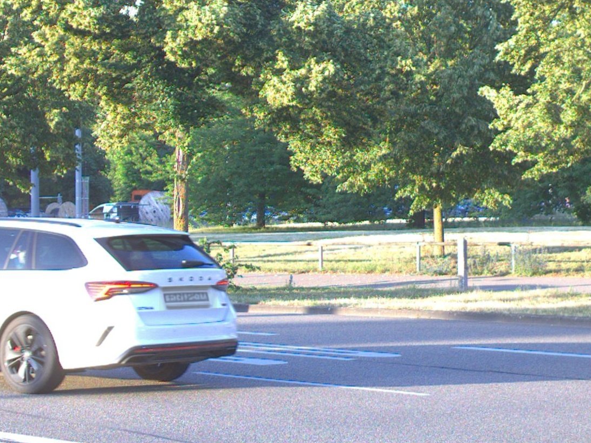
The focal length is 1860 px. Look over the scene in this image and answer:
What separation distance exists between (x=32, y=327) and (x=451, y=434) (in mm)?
4171

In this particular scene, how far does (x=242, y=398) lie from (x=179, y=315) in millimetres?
982

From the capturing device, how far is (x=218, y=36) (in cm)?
3112

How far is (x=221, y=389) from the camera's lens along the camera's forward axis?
15.9m

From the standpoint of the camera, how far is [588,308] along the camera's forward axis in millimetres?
27037

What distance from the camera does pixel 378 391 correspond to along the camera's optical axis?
15840 mm

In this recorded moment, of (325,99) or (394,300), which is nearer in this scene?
(394,300)

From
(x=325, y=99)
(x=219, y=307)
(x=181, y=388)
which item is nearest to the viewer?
(x=219, y=307)

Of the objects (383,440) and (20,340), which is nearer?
(383,440)

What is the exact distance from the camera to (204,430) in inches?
507

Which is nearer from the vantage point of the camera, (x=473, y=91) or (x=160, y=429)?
(x=160, y=429)

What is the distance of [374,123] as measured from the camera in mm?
33454

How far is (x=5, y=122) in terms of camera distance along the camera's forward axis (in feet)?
145

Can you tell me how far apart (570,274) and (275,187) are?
4243 cm

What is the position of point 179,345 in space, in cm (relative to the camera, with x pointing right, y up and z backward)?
(-91, -97, -1453)

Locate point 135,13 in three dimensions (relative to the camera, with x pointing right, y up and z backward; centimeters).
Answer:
(-279, 359, -3222)

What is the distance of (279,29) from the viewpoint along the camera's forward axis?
32929mm

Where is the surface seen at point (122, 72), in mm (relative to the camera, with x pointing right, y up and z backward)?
(-3181, 2721, -34104)

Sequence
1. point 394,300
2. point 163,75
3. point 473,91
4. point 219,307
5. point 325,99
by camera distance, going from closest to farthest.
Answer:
point 219,307, point 394,300, point 325,99, point 163,75, point 473,91

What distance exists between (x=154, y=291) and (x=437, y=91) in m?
24.7

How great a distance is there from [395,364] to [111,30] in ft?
46.2

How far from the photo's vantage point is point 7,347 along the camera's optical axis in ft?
50.9

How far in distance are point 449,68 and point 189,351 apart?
25.0 m
